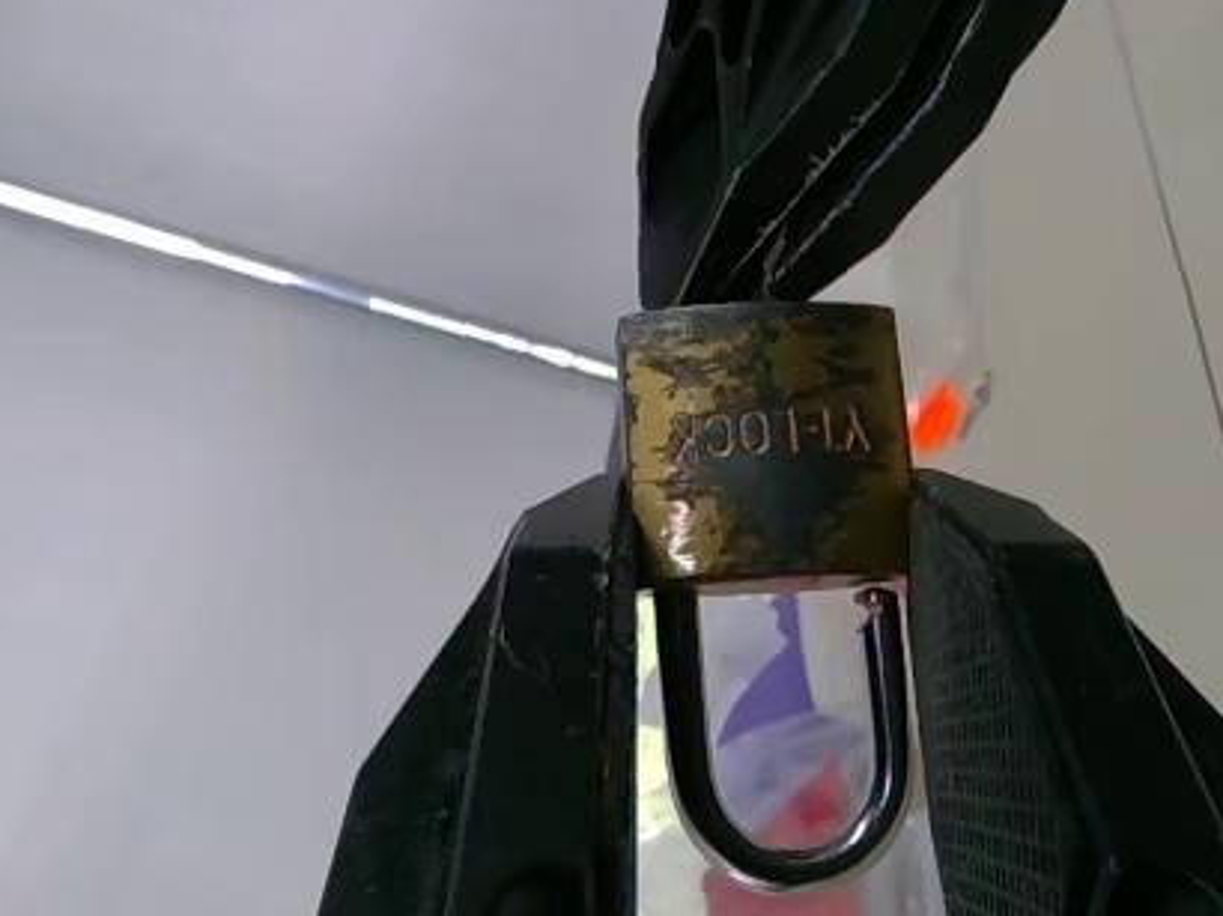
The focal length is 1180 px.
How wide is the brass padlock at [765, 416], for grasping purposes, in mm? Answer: approx. 20 mm
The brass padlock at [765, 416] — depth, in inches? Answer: approx. 3.8 in
